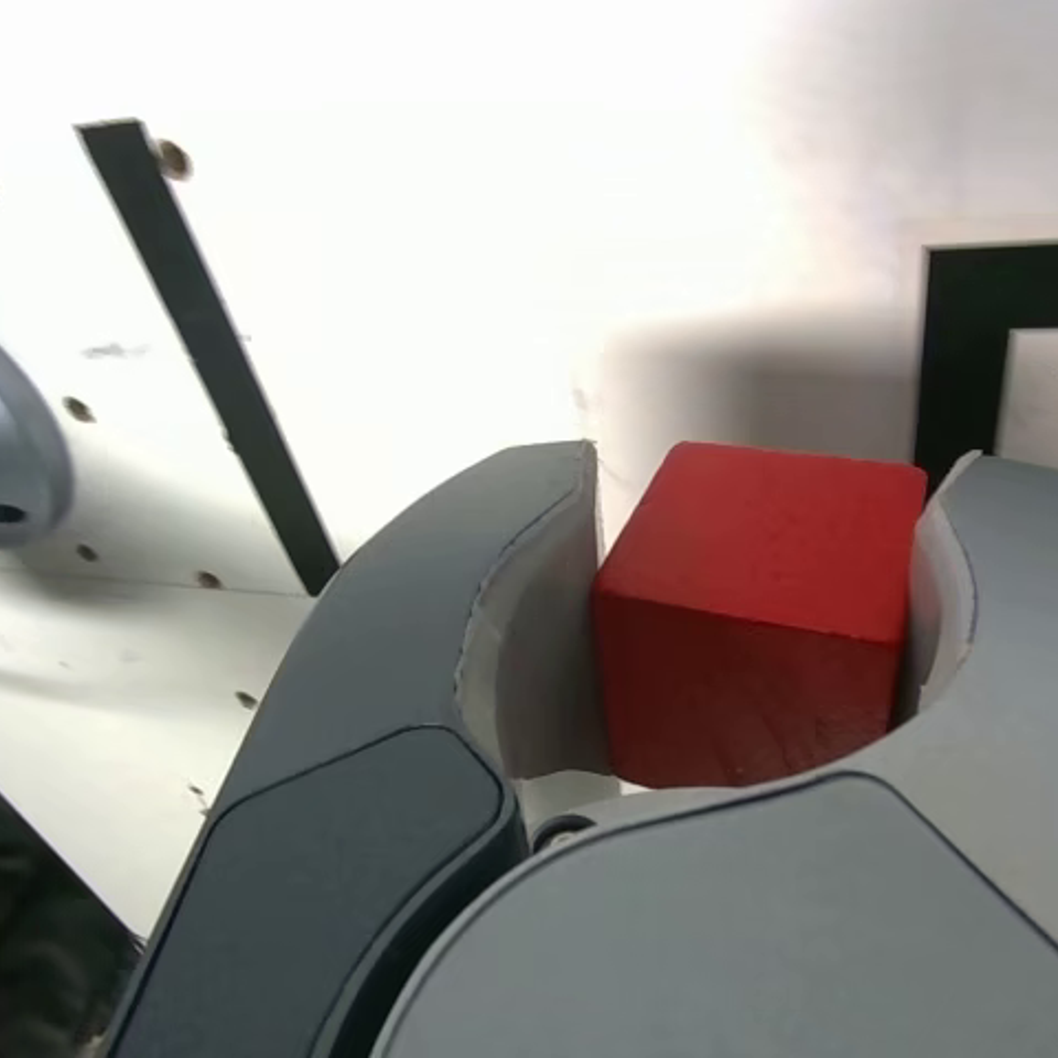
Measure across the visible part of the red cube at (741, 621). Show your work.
Physical span: about 3.7 cm
Edge pixels: (594, 606), (905, 638)
Apparent span = sqrt((905 - 594)^2 + (638 - 606)^2) = 313 px
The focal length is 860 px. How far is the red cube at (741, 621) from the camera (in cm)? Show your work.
Distance = focal length * physical span / apparent span = 860 * 3.7 / 313 = 10.2 cm
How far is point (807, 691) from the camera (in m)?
0.104
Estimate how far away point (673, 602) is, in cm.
10.5
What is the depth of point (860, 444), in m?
0.199
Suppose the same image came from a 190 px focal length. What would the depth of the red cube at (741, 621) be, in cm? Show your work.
Distance = focal length * physical span / apparent span = 190 * 3.7 / 313 = 2.2 cm
